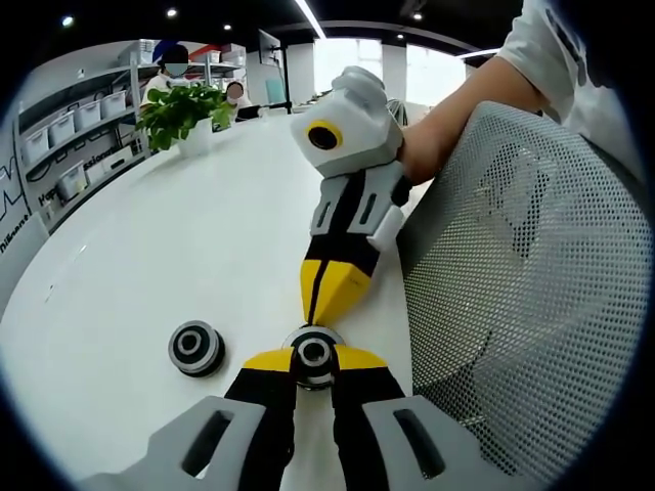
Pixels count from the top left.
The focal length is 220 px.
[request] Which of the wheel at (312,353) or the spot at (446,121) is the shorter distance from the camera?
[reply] the wheel at (312,353)
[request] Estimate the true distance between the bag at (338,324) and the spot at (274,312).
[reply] No bag in view, so I can't say.
